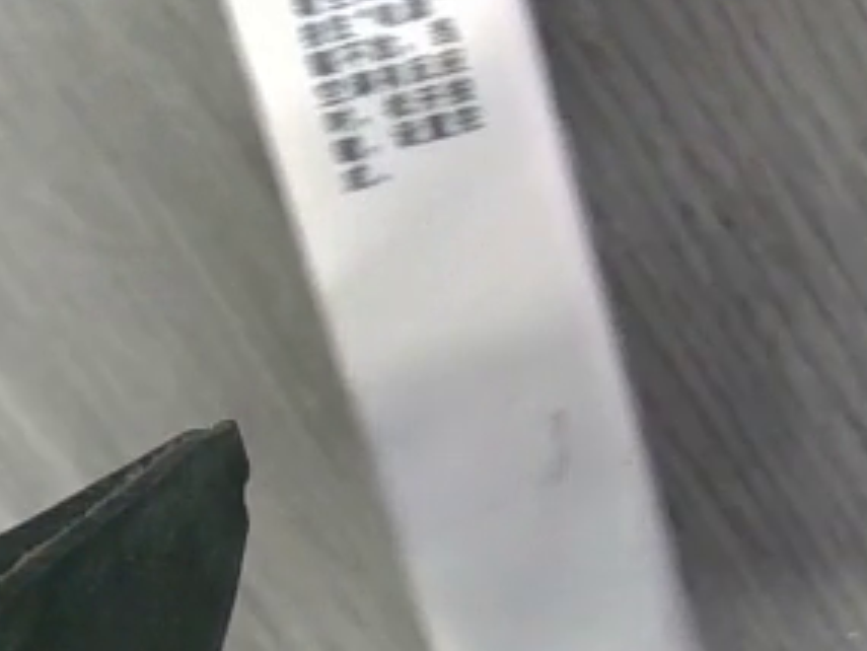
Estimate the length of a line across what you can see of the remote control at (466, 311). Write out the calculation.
Real size ~ 3.0 cm
Opposite edges: (333, 349), (599, 275)
Size in pixels = sqrt((599 - 333)**2 + (349 - 275)**2) = 276 px
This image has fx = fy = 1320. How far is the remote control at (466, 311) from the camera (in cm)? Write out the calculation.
Distance from the camera = focal length * real size / size in pixels = 1320 * 3.0 / 276 = 14.3 cm
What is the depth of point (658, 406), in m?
0.166
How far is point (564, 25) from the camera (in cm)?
15.4
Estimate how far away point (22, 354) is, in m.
0.164
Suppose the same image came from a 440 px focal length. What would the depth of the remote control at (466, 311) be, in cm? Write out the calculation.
Distance from the camera = focal length * real size / size in pixels = 440 * 3.0 / 276 = 4.8 cm
